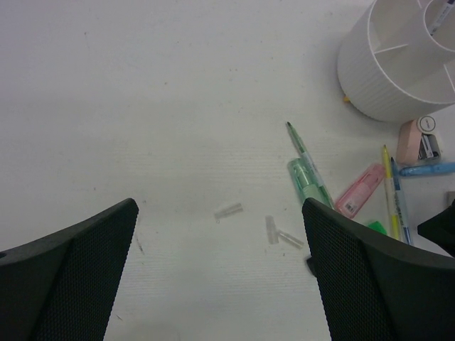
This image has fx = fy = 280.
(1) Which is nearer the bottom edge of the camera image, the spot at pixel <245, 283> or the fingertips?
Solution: The spot at pixel <245, 283>.
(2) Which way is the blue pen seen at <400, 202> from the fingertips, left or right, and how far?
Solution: Right: 23.3 cm.
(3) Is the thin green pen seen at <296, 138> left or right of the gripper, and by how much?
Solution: Right: 9.3 cm.
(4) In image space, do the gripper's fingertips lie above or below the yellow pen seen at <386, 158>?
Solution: Below.
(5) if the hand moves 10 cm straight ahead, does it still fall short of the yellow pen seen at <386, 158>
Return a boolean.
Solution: True
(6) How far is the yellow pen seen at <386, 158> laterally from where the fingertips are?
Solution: Right: 21.6 cm.
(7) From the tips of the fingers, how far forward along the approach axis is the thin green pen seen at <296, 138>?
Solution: Around 19.3 cm.
